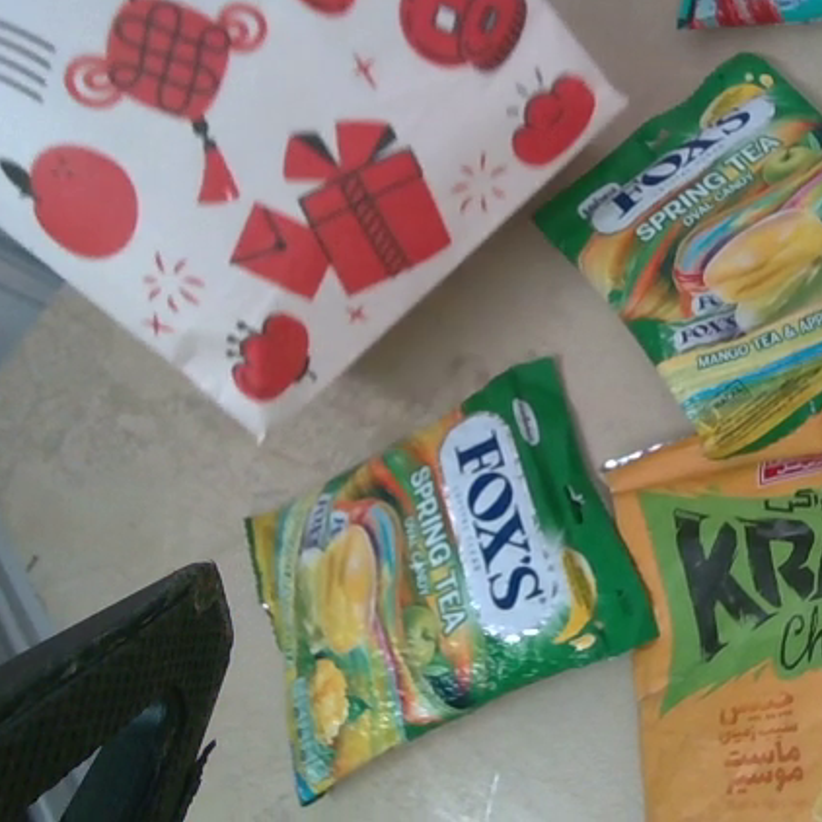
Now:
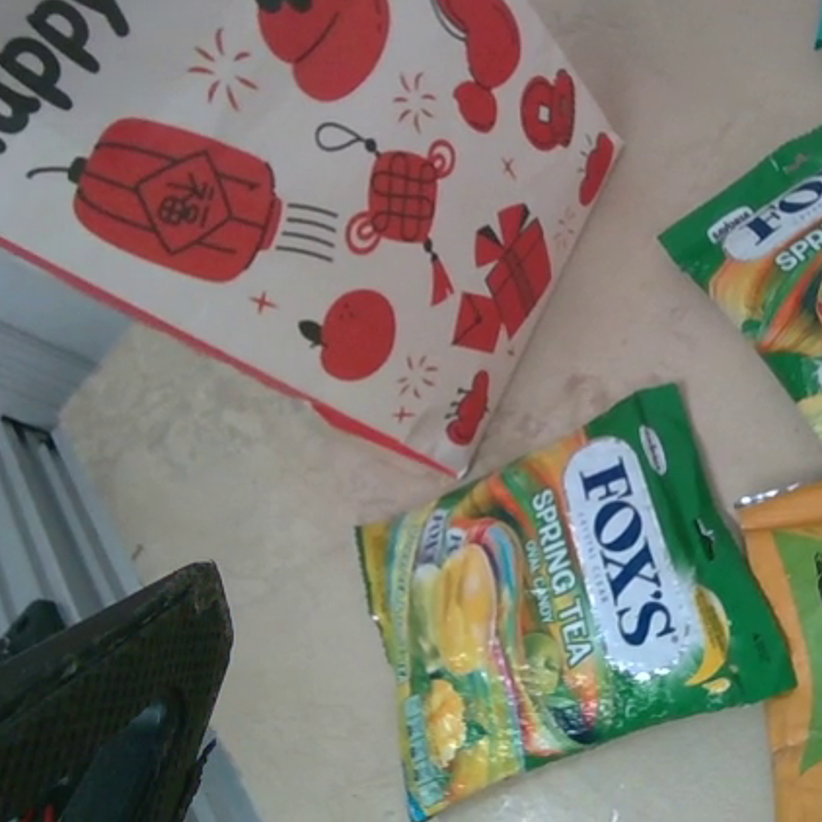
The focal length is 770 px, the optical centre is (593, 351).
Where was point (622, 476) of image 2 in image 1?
[495, 448]
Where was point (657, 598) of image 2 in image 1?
[526, 563]
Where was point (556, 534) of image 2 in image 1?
[432, 509]
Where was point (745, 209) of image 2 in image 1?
[612, 185]
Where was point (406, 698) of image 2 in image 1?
[293, 681]
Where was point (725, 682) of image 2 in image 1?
[591, 638]
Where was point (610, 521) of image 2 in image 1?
[483, 492]
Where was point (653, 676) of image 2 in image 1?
[522, 638]
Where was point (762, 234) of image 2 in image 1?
[625, 208]
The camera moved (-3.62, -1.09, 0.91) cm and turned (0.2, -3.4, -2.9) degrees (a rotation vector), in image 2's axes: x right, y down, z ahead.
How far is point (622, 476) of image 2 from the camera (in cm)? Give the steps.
In image 1: (495, 448)
Lens distortion: small
Without the rotation = (495, 448) rotated by (-0.2, 3.4, 2.9) degrees = (536, 446)
Shift in x = 536 - 622 = -86 px
Pixels from centre = 536 - 593 = -57 px
Depth = (focal length * move right - pixels from centre * move ahead) / shift = (770 * (-3.62) - (-57) * 0.91) / (-86) = (-2787.4 - (-51.87)) / (-86) = -2735.53 / (-86) = 31.8 cm
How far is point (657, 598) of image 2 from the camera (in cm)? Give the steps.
In image 1: (526, 563)
Lens distortion: small
Without the rotation = (526, 563) rotated by (-0.2, 3.4, 2.9) degrees = (561, 563)
Shift in x = 561 - 657 = -96 px
Pixels from centre = 561 - 593 = -32 px
Depth = (focal length * move right - pixels from centre * move ahead) / shift = (770 * (-3.62) - (-32) * 0.91) / (-96) = (-2787.4 - (-29.12)) / (-96) = -2758.28 / (-96) = 28.7 cm
